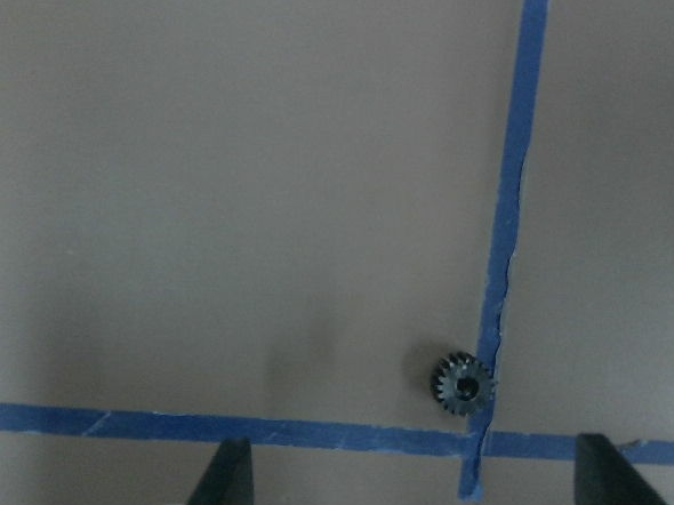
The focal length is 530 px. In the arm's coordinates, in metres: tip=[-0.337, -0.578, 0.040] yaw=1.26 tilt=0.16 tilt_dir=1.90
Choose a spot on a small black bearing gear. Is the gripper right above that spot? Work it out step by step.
Small black bearing gear: at (463, 385)
Going straight down, the gripper lands at: (389, 407)
Offset right in the image ≈ 0.028 m
Offset up in the image ≈ 0.008 m
Image right, in the arm's axes = (cos(yaw), sin(yaw)) = (cos(1.26), sin(1.26)) = (0.306, 0.952)
Image up, in the arm's axes = (-sin(yaw), cos(yaw)) = (-0.952, 0.306)
Move = offset right × image right + offset up × image up = 0.028 × (0.306, 0.952) + 0.008 × (-0.952, 0.306) = (0.001, 0.029) m
Goal = tip + move = (-0.337, -0.578) + (0.001, 0.029) = (-0.336, -0.549) m
Distance to move = √(0.001² + 0.029²) = 0.029 m
Lined up (within 0.02 m)? 0.029 ≥ 0.02, so no
